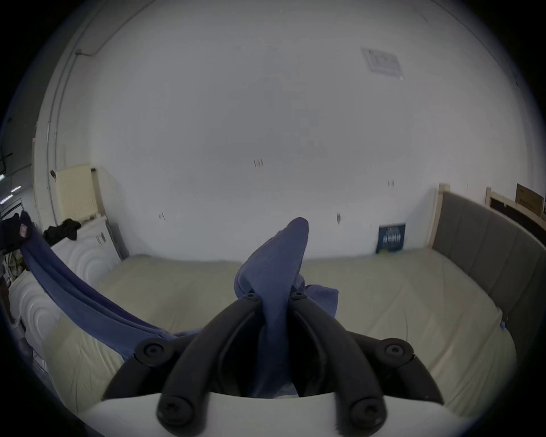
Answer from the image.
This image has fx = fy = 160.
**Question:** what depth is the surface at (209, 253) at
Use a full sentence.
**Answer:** Along the camera's viewing axis, the surface at (209, 253) is 84.7 cm out.

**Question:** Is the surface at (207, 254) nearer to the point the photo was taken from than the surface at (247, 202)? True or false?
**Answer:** False.

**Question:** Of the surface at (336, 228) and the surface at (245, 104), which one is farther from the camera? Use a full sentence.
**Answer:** Of the surface at (245, 104) and the surface at (336, 228), the one with the larger depth is the surface at (336, 228).

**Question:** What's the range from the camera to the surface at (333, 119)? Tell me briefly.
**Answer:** The depth of the surface at (333, 119) is 55.8 cm.

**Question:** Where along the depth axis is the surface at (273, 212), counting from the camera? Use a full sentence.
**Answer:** The camera is separated from the surface at (273, 212) by 72.6 cm.

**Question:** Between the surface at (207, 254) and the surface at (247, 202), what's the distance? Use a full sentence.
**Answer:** A straight line from the surface at (207, 254) to the surface at (247, 202) would be 39.3 cm long.

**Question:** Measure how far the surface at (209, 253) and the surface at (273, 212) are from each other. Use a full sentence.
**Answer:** The distance of the surface at (209, 253) from the surface at (273, 212) is about 43.8 cm.

